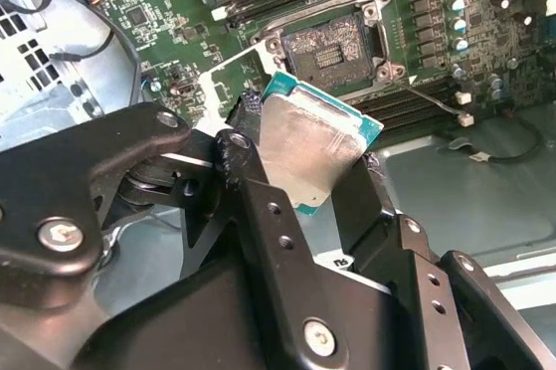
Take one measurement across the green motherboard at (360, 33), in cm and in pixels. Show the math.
Physical span ≈ 29.9 cm
Edge pixels: (128, 33), (543, 33)
Apparent span = 543 − 128 = 415 px
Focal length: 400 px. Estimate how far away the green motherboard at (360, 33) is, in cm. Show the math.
Depth = focal length × physical span ÷ apparent span = 400 × 29.9 ÷ 415 = 28.8 cm
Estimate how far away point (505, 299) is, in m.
0.10
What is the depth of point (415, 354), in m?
0.07
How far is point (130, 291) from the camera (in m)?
0.30
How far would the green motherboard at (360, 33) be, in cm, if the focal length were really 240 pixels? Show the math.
Depth = focal length × physical span ÷ apparent span = 240 × 29.9 ÷ 415 = 17.3 cm
